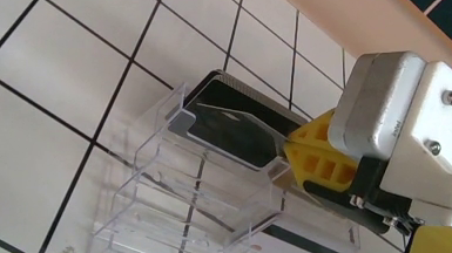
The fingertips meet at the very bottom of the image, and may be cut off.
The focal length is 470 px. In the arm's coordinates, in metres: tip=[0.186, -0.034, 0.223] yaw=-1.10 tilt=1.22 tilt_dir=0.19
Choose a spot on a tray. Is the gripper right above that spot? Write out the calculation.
Tray: pixel (202, 228)
Where the gripper would land: below the image
Gap right in the image ≈ 0.182 m
Gap up in the image ≈ 0.107 m
Image right, in the arm's axes = (cos(yaw), sin(yaw)) = (cos(-1.10), sin(-1.10)) = (0.454, -0.891)
Image up, in the arm's axes = (-sin(yaw), cos(yaw)) = (0.891, 0.454)
Move = gap right * image right + gap up * image up = 0.182 * (0.454, -0.891) + 0.107 * (0.891, 0.454) = (0.178, -0.114) m
Goal = tip + move = (0.186, -0.034) + (0.178, -0.114) = (0.364, -0.148) m
Distance to move = sqrt(0.178^2 + (-0.114)^2) = 0.211 m
Lined up (within 0.02 m)? 0.211 >= 0.02, so no
